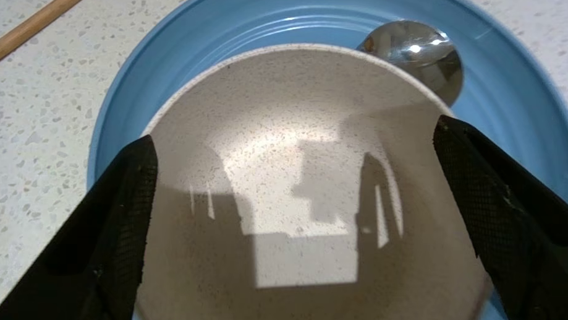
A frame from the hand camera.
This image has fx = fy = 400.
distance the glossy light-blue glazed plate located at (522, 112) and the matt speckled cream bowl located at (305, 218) About 0.109 m
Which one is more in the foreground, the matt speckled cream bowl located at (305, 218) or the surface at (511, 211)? The surface at (511, 211)
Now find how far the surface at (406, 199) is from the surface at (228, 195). About 0.075 m
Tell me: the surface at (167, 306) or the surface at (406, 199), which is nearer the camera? The surface at (167, 306)
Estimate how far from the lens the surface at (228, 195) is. About 0.174 m
